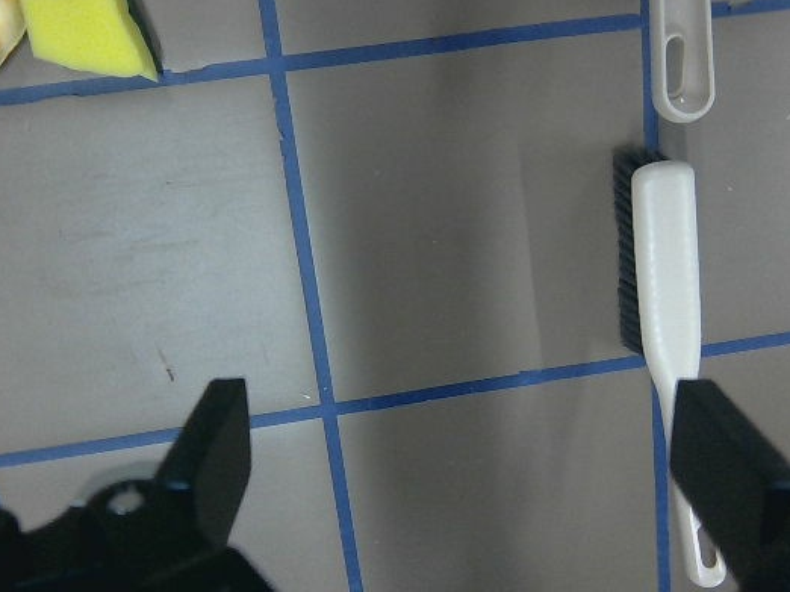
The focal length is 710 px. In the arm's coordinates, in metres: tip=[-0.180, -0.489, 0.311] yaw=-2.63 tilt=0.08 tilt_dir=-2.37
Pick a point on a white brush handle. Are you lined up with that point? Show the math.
White brush handle: at (663, 186)
Where the gripper would land: (402, 196)
Error right in the picture ≈ 0.156 m
Error up in the picture ≈ 0.009 m
Picture right, in the arm's axes = (cos(yaw), sin(yaw)) = (cos(-2.63), sin(-2.63)) = (-0.872, -0.490)
Picture up, in the arm's axes = (-sin(yaw), cos(yaw)) = (0.490, -0.872)
Move = error right × picture right + error up × picture up = 0.156 × (-0.872, -0.490) + 0.009 × (0.490, -0.872) = (-0.132, -0.084) m
Goal = tip + move = (-0.180, -0.489) + (-0.132, -0.084) = (-0.312, -0.573) m
Distance to move = √((-0.132)² + (-0.084)²) = 0.156 m
Lined up (within 0.02 m)? 0.156 ≥ 0.02, so no
